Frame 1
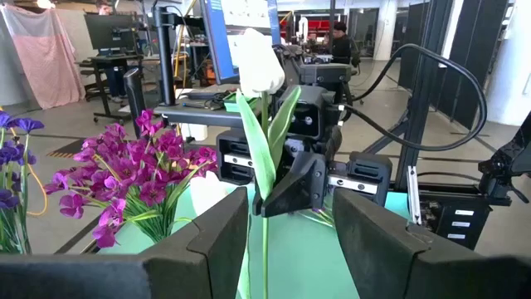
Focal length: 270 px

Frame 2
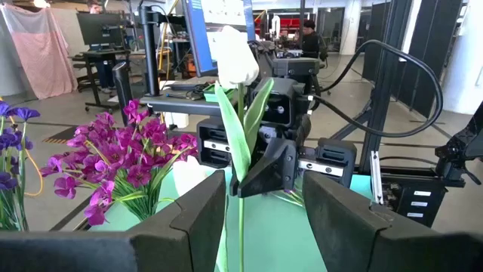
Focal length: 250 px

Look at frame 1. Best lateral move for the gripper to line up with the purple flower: left.
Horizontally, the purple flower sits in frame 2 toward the left.
